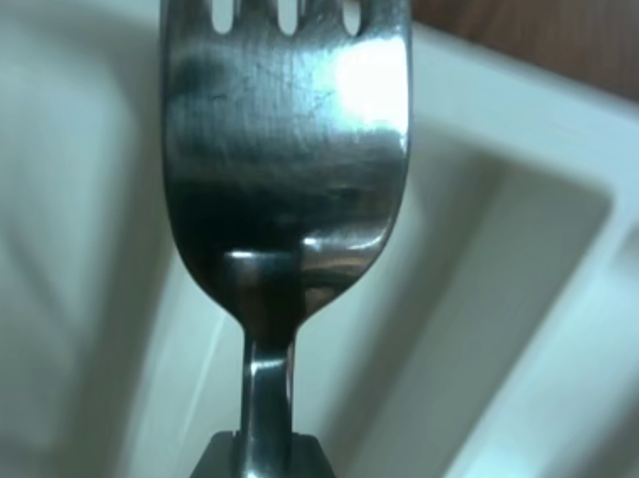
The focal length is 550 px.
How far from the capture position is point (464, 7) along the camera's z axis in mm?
173

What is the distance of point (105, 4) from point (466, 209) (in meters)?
0.129

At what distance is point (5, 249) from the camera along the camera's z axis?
20.3 cm

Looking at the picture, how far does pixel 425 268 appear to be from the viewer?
0.201 m

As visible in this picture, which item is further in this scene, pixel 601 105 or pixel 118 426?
pixel 118 426

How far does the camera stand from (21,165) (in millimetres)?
190

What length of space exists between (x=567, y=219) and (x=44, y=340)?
19.8 cm

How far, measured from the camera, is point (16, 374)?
0.225 meters

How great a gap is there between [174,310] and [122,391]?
0.049m

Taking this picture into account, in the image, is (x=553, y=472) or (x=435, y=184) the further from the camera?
(x=553, y=472)

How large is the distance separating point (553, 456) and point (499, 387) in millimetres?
89

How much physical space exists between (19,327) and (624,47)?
0.788 ft

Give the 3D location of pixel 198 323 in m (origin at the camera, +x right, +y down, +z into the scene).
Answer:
(-0.048, 0.034, 0.211)

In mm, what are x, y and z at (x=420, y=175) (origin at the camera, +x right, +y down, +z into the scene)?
(33, -21, 190)

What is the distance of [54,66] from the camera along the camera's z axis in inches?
6.97

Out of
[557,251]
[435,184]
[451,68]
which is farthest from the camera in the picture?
[435,184]

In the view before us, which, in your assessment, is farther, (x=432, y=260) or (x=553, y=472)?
(x=553, y=472)

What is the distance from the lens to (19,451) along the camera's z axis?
0.239m

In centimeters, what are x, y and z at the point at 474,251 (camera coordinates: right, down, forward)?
(5.3, 0.5, 19.6)

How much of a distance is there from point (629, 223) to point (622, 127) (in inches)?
0.99

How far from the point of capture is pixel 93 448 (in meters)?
0.236

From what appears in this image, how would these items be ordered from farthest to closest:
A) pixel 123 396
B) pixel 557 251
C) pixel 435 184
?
pixel 123 396 → pixel 435 184 → pixel 557 251

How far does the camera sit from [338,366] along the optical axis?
0.219 m
